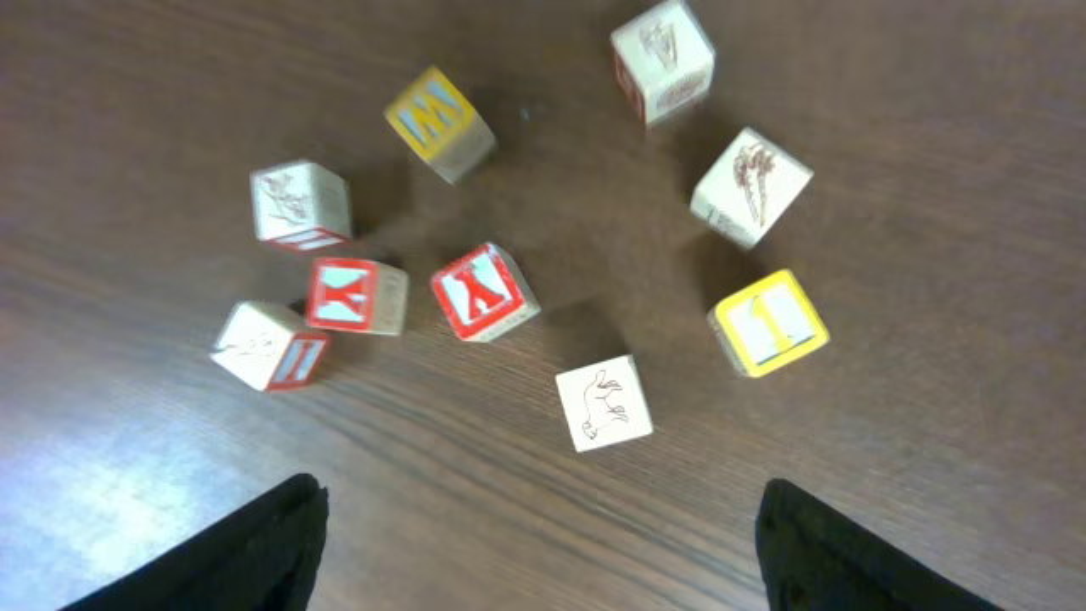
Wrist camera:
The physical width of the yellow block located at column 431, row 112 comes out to 3.1 cm.
